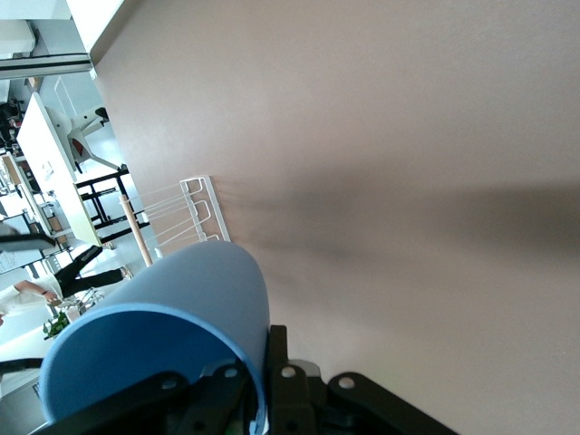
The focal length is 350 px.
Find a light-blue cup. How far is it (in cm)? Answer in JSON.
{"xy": [192, 313], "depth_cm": 10.9}
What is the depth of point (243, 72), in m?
0.57
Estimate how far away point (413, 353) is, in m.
0.53
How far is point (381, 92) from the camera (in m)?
0.41
